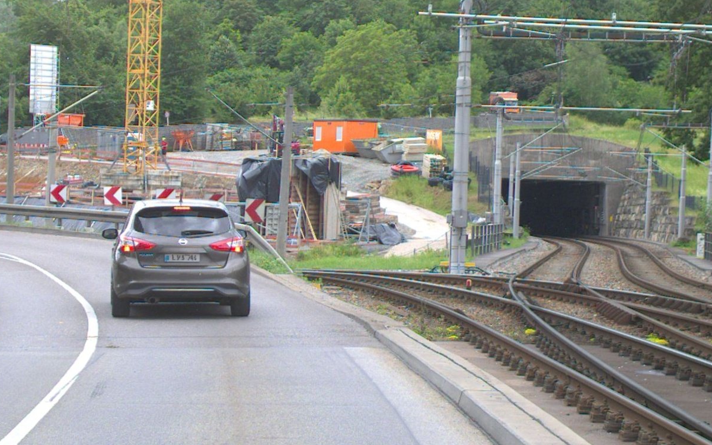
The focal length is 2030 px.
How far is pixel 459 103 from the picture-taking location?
56.8 metres

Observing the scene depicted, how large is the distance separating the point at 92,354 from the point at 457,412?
6120 mm

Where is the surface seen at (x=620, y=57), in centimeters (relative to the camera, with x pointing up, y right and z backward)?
(408, 656, -5064)

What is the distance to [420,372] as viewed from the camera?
18329 mm

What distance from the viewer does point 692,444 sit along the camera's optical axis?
502 inches

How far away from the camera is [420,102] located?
186 ft

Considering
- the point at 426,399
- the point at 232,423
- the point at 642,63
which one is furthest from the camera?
the point at 642,63

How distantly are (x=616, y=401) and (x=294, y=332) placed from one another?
7969mm

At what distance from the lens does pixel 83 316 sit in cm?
2607

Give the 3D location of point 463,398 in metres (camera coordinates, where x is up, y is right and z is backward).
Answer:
(-1.36, 0.84, -15.87)

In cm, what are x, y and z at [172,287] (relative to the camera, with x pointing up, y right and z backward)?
(-78, -223, -2474)

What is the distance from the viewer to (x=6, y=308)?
2753 cm

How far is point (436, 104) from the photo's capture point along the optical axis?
186 feet

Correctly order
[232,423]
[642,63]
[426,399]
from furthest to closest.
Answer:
[642,63] > [426,399] > [232,423]

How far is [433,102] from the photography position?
186 feet

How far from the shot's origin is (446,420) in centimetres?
1429

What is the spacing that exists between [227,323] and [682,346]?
5.46 metres

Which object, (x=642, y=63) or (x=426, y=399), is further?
(x=642, y=63)

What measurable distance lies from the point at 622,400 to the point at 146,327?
943cm

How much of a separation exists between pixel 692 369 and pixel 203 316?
8282mm

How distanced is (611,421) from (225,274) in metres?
10.7

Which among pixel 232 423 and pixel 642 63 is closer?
pixel 232 423
